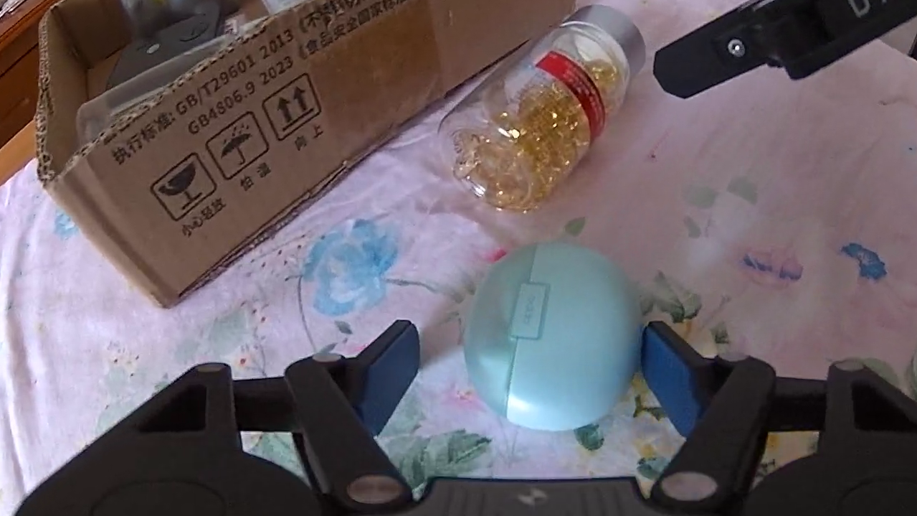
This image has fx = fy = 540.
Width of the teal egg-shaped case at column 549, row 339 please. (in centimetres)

Probably around 5 centimetres.

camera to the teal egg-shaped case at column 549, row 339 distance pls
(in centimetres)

It's about 14 centimetres away.

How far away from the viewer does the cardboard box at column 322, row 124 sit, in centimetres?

It's 19 centimetres away.

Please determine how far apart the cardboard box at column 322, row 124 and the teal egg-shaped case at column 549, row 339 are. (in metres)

0.12 metres

